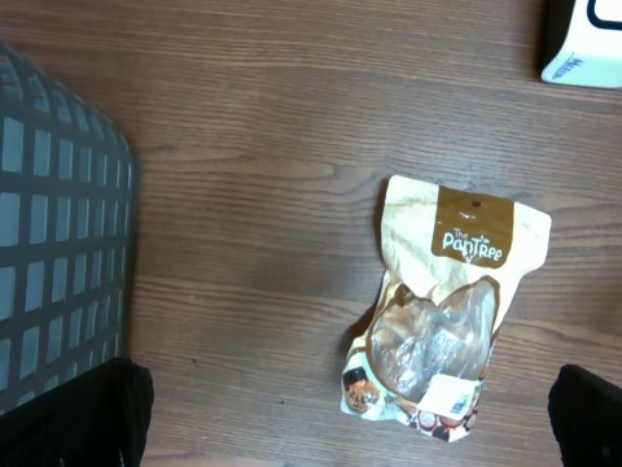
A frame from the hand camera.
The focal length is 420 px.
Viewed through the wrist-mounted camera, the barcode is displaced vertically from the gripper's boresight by 9 inches down.
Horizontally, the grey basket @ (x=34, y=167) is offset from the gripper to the left.
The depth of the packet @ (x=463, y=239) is 14 inches.
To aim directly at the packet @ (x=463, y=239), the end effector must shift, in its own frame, down.
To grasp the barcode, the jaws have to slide right.
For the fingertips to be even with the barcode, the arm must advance 8 inches.
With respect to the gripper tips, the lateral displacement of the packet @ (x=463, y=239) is 4 inches to the right.
